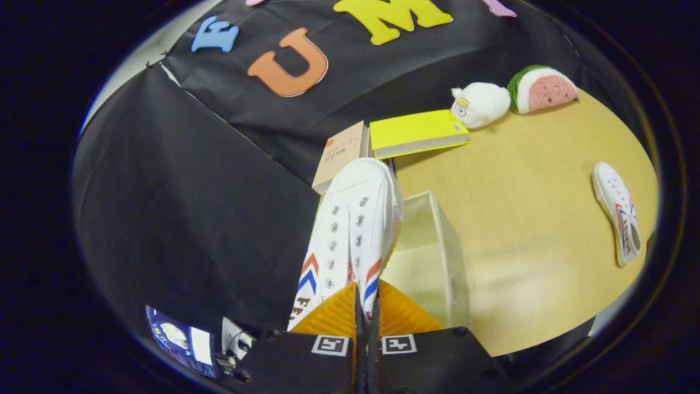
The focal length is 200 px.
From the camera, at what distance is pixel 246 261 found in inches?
29.69

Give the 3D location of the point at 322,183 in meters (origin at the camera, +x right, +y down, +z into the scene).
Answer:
(-0.075, -0.043, 0.541)

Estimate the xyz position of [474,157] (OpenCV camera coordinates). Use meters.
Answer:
(0.317, -0.118, 0.429)

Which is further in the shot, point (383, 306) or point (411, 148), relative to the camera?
point (411, 148)

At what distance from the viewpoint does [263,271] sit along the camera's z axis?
79.3 centimetres

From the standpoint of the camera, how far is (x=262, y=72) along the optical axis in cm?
62.9

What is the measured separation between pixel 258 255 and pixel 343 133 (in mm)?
695

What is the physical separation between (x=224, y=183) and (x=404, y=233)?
80.3 centimetres

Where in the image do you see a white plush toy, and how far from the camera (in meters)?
[480, 104], 0.389 meters

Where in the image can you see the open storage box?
[445,250]

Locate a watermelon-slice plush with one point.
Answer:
(543,89)

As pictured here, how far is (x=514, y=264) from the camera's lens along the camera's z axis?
0.23m

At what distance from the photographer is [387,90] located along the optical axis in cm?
66.3

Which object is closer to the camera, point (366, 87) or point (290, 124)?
point (366, 87)

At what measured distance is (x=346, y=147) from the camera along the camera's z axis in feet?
1.91

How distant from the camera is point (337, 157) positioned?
57.6 cm

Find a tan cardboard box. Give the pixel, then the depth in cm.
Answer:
(340,153), 58.0 cm

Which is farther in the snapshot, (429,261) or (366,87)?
(366,87)

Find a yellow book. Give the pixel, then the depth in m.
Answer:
[417,132], 0.486 m

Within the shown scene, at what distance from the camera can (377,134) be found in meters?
0.53

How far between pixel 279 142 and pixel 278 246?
0.58m

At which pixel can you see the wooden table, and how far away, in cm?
[521,220], 26.4 cm

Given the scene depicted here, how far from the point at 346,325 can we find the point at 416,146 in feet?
1.59
